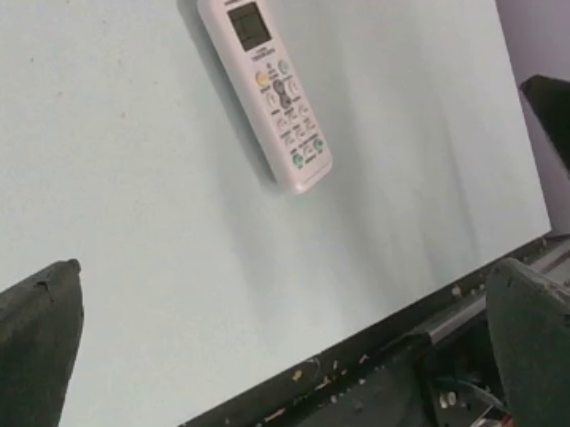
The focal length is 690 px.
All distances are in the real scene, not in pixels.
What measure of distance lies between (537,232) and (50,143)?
1.943 feet

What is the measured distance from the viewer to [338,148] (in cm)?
49.0

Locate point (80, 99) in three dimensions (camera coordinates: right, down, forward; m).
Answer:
(-0.100, -0.056, 0.332)

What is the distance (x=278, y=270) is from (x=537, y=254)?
16.86 inches

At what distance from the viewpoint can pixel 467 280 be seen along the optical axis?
61.0cm

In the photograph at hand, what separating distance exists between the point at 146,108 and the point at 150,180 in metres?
0.04

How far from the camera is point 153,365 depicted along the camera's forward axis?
0.34 metres

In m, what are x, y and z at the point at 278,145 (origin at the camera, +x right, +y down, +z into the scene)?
(-0.004, -0.041, 0.408)

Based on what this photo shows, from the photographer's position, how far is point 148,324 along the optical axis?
340 mm

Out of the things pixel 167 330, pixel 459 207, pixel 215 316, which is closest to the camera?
pixel 167 330

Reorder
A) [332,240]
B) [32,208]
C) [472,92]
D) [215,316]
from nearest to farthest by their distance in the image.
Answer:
1. [32,208]
2. [215,316]
3. [332,240]
4. [472,92]

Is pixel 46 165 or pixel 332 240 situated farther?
pixel 332 240

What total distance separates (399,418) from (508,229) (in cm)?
29.2

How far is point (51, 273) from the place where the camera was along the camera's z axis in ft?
0.45

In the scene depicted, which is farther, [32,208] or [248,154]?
[248,154]

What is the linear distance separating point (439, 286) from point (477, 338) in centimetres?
5.3

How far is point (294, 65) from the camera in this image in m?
0.47

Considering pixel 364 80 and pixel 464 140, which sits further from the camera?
pixel 464 140

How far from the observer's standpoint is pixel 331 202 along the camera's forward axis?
1.550ft

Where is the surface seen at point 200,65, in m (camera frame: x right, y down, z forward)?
(-0.049, -0.087, 0.399)

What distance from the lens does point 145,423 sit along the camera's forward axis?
0.33m

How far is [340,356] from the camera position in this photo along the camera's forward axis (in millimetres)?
457

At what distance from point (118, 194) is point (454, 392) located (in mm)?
323
